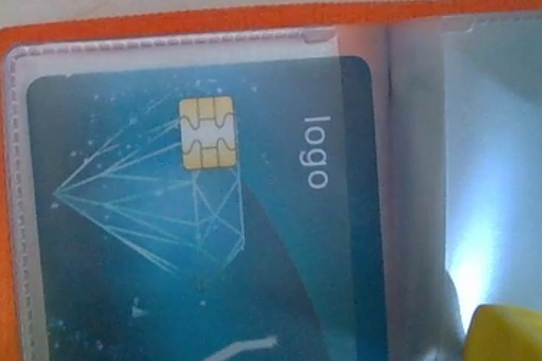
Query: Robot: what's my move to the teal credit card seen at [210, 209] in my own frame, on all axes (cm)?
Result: right: 0.1, up: 1.7, forward: 1.1
